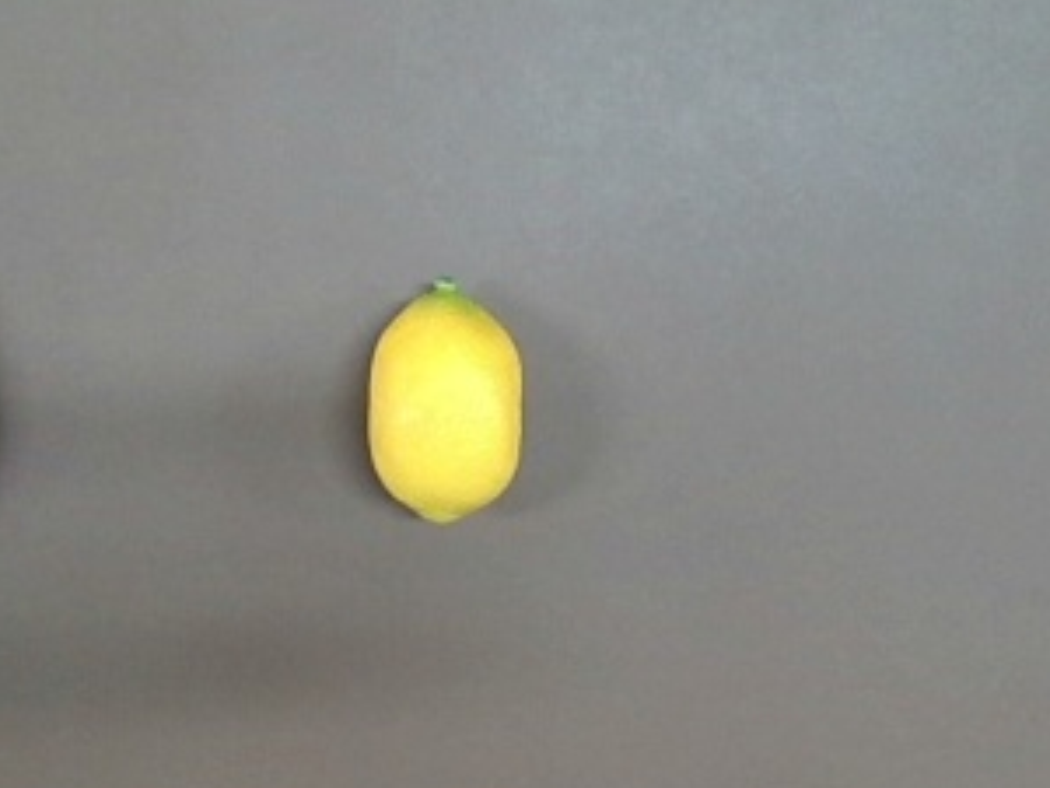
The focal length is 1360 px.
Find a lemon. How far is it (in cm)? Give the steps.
Location: (449, 401)
Edge pixels: (444, 281), (444, 523)
Size in pixels = 523 - 281 = 242 px
True size ~ 9.7 cm
Depth = focal length * true size / size in pixels = 1360 * 9.7 / 242 = 54.5 cm
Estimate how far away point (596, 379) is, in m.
0.571
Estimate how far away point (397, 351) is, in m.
0.525
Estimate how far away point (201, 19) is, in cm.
53.9
